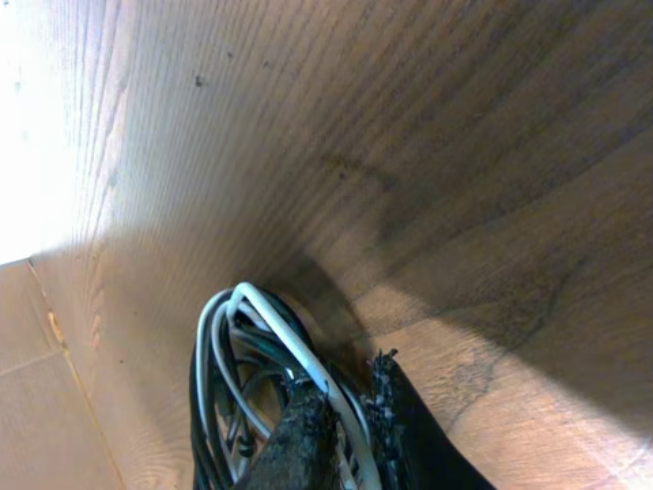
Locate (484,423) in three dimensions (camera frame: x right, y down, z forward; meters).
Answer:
(0.040, 0.045, 0.109)

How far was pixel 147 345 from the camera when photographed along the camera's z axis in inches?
14.18

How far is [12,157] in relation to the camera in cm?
67.2

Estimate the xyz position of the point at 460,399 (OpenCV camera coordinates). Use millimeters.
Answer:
(35, 40, 113)

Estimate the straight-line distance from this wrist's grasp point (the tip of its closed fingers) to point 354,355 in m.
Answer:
0.05

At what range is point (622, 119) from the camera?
0.07 metres

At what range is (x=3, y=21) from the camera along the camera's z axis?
1.384ft

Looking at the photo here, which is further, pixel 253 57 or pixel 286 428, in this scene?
pixel 253 57

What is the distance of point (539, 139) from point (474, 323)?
0.04m

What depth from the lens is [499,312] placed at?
0.315 ft

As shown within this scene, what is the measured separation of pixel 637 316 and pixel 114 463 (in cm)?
97.7

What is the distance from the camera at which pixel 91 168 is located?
0.33 m

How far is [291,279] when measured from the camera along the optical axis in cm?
16.0

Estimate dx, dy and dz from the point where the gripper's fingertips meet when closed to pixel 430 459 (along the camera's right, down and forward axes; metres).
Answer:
(0.012, -0.004, -0.032)

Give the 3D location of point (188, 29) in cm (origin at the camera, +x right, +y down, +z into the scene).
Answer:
(-5.1, -7.9, 16.2)

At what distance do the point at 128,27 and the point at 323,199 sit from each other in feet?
0.47

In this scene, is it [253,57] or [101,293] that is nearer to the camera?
[253,57]

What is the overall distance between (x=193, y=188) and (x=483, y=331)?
146 millimetres

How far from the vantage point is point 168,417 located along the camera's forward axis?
1.254 ft

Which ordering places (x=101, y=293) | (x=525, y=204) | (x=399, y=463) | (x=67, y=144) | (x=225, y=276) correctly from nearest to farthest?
(x=399, y=463) → (x=525, y=204) → (x=225, y=276) → (x=67, y=144) → (x=101, y=293)

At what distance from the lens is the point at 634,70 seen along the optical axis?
0.07 m

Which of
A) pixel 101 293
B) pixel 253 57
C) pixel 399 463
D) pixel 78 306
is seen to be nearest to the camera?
pixel 399 463

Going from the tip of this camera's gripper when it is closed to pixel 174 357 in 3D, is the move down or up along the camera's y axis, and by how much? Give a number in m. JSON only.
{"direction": "down", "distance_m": 0.044}

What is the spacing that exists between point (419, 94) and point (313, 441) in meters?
0.07

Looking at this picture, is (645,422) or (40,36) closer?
(645,422)

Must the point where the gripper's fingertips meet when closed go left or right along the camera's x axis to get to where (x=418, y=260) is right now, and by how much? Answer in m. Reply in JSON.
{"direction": "right", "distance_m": 0.020}
